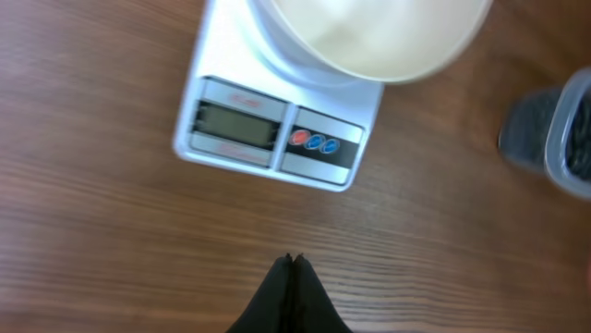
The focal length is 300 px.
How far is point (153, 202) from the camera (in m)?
0.233
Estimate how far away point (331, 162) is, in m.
0.262
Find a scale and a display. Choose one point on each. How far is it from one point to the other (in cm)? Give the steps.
Scale: pixel (278, 115), depth: about 23.5 cm
Display: pixel (224, 123), depth: about 22.4 cm
Difference across the image: about 4.0 cm
Depth difference = 23.5 - 22.4 = 1.1 cm
Straight-line distance = sqrt(difference across the image^2 + depth difference^2) = sqrt(4.0^2 + 1.1^2) = 4.1 cm
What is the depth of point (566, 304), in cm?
46.9
